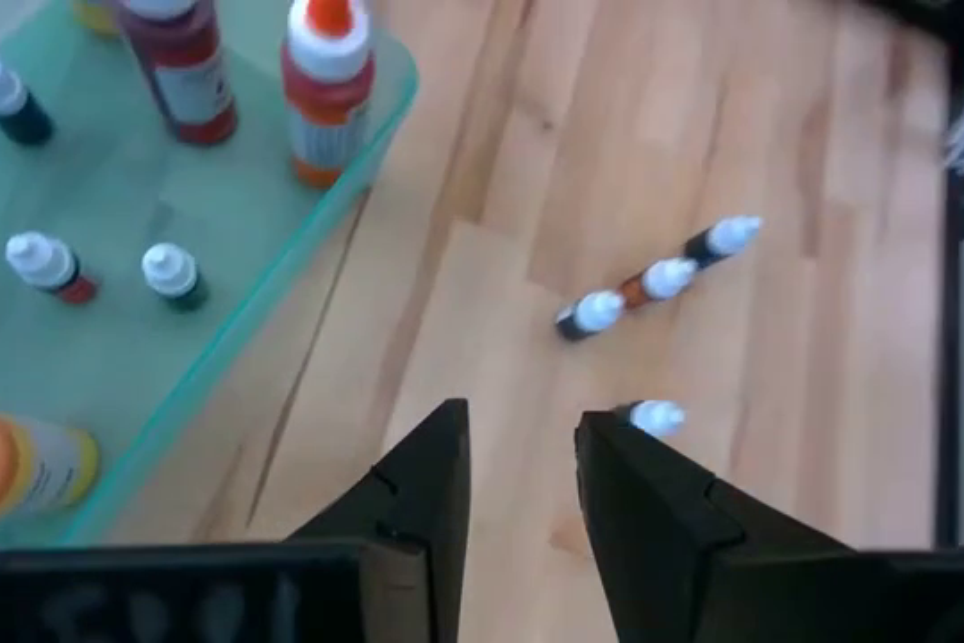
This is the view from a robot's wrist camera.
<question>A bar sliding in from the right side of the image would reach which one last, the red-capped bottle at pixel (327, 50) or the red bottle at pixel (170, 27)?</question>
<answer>The red bottle</answer>
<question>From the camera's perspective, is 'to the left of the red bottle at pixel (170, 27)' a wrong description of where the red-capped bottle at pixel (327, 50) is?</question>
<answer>Yes</answer>
